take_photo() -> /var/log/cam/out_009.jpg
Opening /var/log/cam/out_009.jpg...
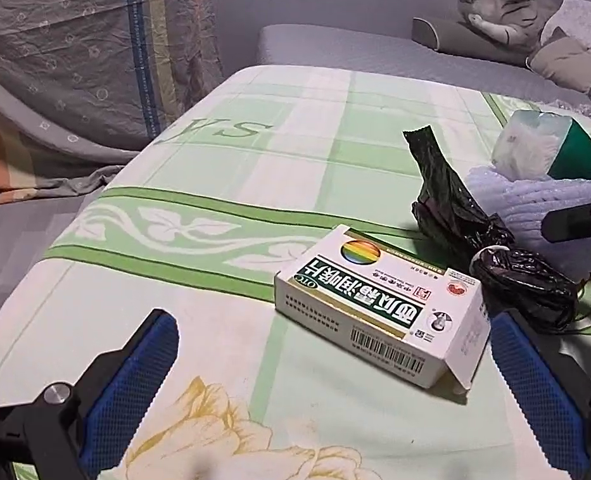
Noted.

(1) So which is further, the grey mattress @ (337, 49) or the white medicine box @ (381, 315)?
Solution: grey mattress
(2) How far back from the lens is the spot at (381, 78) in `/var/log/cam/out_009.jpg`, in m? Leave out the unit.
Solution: 0.585
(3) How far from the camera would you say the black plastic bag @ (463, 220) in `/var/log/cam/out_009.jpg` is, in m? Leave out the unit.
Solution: 0.218
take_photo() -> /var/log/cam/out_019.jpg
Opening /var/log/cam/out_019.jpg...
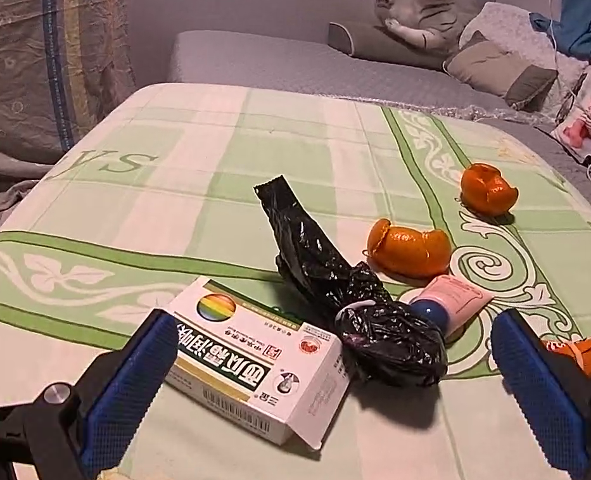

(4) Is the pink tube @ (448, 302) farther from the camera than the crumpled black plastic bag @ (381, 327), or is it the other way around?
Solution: pink tube
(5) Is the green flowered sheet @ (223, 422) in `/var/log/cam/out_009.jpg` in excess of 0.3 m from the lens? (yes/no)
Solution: no
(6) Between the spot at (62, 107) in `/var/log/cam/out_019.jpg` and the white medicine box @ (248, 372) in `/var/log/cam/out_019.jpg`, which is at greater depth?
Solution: spot at (62, 107) in `/var/log/cam/out_019.jpg`
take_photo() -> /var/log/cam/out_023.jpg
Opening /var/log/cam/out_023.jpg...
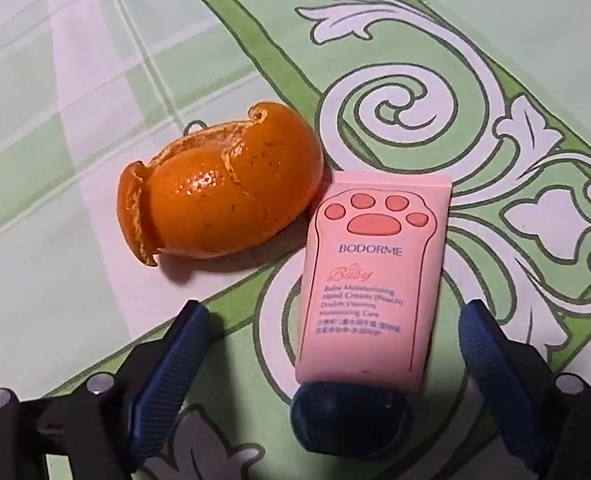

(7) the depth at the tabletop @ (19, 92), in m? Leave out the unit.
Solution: 0.182
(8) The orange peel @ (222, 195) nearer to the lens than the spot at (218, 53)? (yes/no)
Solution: yes
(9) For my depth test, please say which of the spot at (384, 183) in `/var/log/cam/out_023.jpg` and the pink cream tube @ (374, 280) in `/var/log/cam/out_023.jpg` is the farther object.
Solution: spot at (384, 183) in `/var/log/cam/out_023.jpg`
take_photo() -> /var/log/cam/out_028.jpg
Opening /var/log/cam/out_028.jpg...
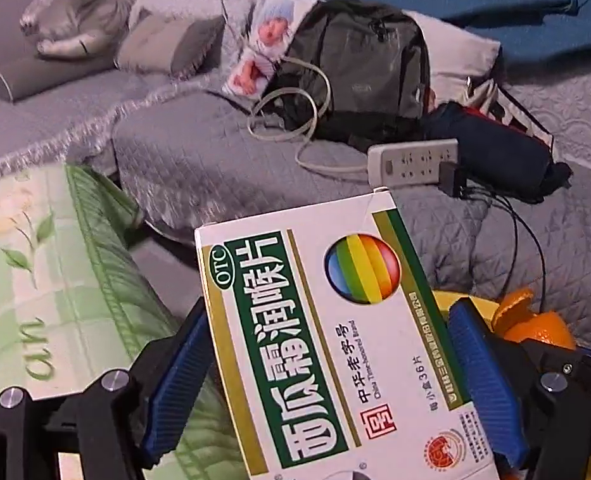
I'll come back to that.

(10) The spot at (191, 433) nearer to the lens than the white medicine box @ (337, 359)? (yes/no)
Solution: no
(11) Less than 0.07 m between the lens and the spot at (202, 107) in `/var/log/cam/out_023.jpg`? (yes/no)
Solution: no
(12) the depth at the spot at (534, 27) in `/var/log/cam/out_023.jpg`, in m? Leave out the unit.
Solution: 0.164
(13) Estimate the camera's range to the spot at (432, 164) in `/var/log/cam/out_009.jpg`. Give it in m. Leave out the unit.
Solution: 0.226
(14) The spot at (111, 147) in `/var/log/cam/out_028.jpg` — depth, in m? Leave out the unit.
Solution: 1.027
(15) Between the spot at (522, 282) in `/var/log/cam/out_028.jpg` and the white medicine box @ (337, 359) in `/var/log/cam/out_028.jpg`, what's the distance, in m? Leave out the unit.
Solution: 0.603
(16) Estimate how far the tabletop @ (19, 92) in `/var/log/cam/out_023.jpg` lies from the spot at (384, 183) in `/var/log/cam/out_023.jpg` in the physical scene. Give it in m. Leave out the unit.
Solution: 0.218
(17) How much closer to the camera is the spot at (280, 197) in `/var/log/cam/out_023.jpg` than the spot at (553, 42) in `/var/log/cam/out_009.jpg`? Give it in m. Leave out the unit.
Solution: 1.344
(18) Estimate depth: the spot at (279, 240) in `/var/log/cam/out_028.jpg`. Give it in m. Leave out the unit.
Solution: 0.116
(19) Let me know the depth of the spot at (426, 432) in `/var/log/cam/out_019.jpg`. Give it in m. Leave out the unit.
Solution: 0.192
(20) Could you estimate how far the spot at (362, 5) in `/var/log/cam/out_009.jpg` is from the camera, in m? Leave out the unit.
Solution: 1.662
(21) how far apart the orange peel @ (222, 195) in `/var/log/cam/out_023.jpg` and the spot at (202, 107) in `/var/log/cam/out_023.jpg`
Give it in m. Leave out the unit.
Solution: 0.069
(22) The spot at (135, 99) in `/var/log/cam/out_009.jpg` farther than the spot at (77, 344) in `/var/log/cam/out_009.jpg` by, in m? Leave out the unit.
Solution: 1.078
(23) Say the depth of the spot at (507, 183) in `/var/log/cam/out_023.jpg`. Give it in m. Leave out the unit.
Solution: 0.132
